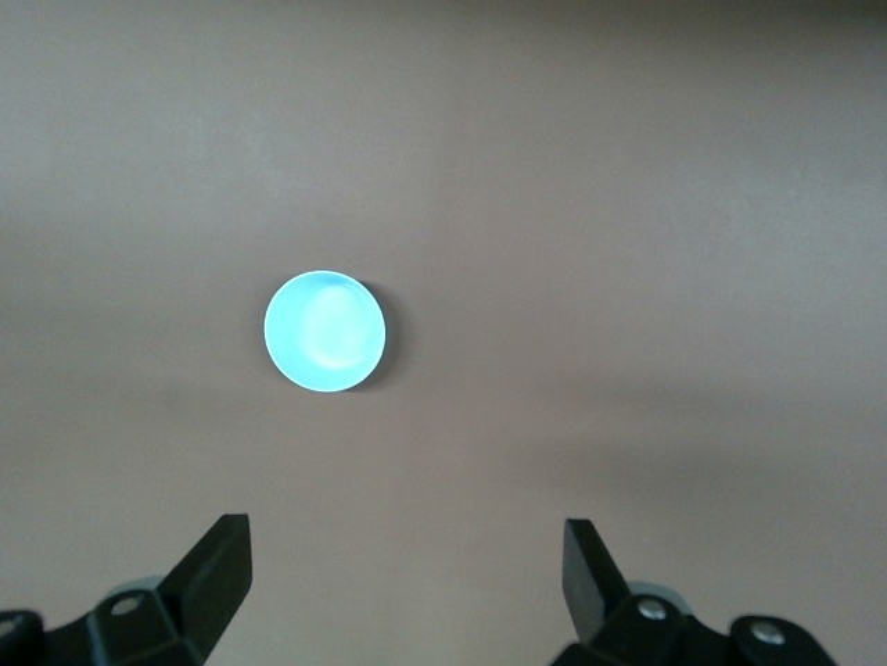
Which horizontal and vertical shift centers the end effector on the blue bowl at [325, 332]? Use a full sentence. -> The horizontal and vertical correction to target the blue bowl at [325, 332] is 11.3 cm left and 1.6 cm up.
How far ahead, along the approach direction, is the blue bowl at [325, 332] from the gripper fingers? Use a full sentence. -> The forward offset of the blue bowl at [325, 332] from the gripper's fingertips along the gripper's pointing direction is 40.2 cm.
